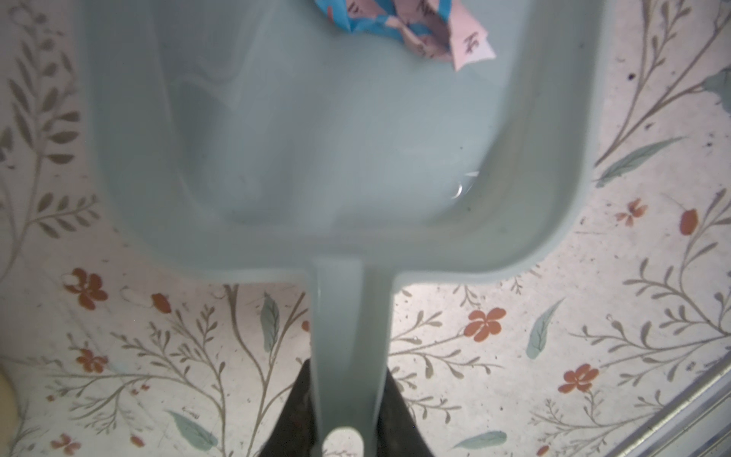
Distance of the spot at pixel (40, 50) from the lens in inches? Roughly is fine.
About 3 in.

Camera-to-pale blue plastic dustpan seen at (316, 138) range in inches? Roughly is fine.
About 3 in.

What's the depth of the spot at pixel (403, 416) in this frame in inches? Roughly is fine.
About 3 in.

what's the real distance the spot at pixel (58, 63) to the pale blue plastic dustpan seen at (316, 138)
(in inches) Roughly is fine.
About 3 in.

